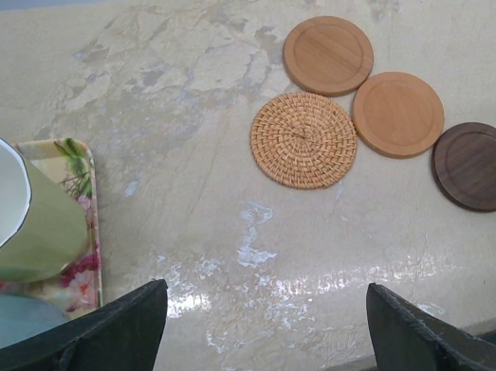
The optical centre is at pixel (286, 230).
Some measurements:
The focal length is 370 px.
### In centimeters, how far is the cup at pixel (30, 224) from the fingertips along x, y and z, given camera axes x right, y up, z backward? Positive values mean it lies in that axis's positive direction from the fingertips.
(-13.9, 2.7, -6.2)

